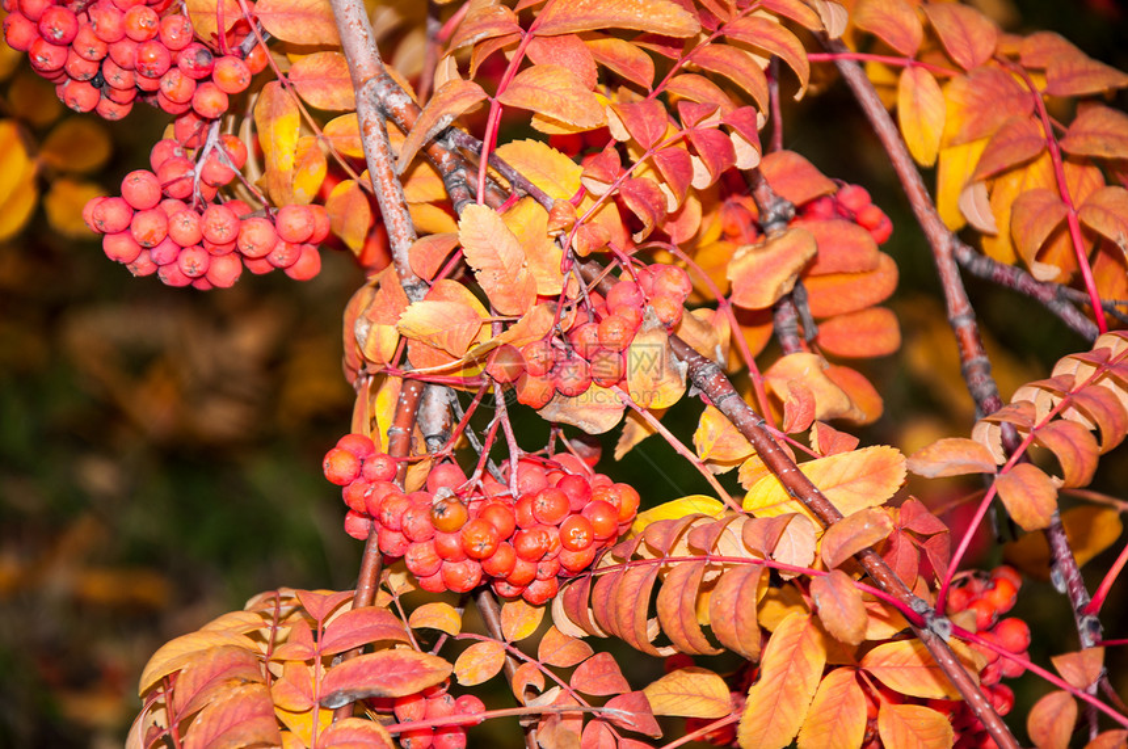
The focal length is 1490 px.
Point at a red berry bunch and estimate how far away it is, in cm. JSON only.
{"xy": [483, 521], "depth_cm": 40.1}
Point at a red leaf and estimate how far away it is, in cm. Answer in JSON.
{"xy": [382, 676], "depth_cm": 39.4}
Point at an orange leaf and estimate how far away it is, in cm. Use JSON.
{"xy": [836, 482], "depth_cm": 41.8}
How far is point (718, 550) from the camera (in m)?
0.42
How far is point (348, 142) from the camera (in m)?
0.47
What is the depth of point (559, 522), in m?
0.41
